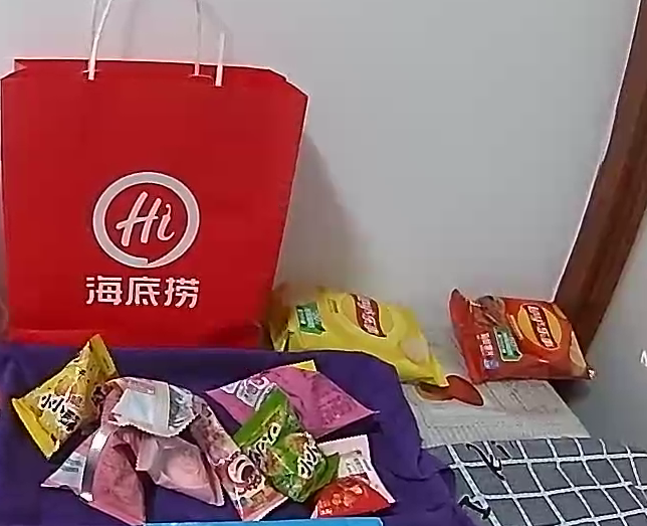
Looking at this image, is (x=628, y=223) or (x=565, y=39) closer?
(x=565, y=39)

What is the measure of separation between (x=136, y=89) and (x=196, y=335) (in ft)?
0.744

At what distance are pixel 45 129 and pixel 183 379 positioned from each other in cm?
25.1

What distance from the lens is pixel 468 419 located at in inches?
24.16

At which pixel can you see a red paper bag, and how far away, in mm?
[151, 196], 477 mm

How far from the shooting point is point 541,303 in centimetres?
78.2

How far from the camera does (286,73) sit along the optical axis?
0.593 meters

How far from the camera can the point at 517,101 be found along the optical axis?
69.2 centimetres

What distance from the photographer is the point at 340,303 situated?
0.660 meters

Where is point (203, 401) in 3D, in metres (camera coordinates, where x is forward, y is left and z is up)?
(0.487, 0.097, -0.112)

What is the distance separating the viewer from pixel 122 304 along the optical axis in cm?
51.0

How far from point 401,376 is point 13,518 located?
1.354 feet

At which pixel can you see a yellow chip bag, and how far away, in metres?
(357, 332), 0.633 metres

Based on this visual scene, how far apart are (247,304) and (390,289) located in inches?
9.68

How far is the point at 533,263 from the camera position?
803mm

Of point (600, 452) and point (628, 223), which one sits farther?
point (628, 223)

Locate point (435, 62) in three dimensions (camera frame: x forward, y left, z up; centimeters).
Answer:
(63.9, -12.6, 21.9)

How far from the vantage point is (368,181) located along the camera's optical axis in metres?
0.674

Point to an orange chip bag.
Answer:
(517,337)

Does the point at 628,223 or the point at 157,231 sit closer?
the point at 157,231
